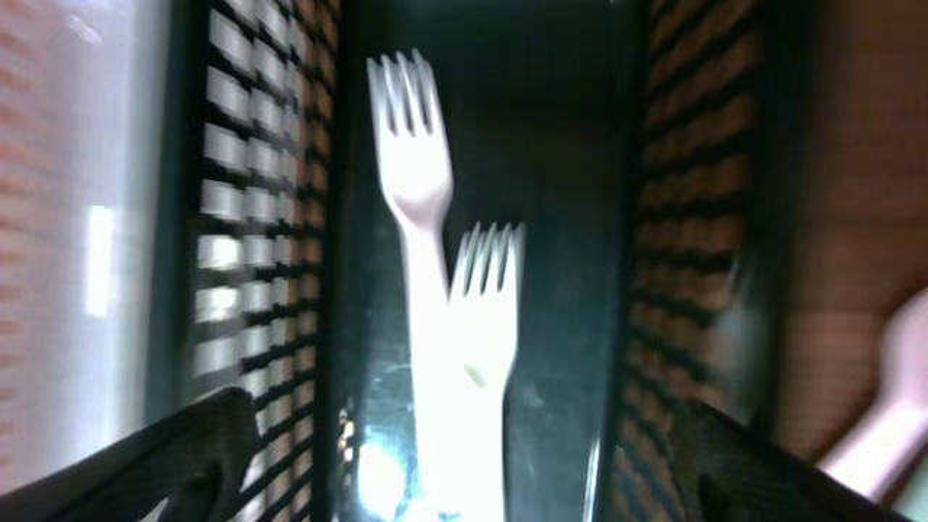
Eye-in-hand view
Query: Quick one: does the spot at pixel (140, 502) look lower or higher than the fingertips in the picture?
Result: lower
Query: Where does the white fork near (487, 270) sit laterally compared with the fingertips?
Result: 10 mm right
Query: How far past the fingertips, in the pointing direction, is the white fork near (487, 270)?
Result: 82 mm
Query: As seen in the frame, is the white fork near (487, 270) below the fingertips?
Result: no
